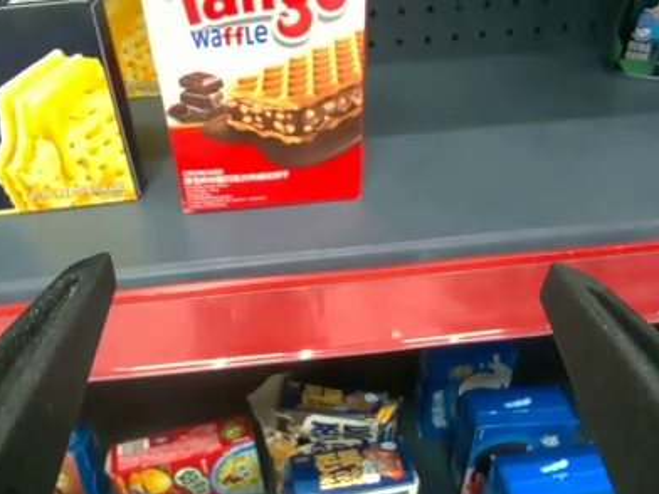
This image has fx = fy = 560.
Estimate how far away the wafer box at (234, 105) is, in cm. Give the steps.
Actual size ≈ 9.5 cm
Edge pixels: (163, 105), (363, 105)
Size in pixels = 363 − 163 = 200 px
Depth = focal length × actual size ÷ size in pixels = 560 × 9.5 ÷ 200 = 26.6 cm
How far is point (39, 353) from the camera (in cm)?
9.4
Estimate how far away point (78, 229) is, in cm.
29.4
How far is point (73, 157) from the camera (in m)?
0.29
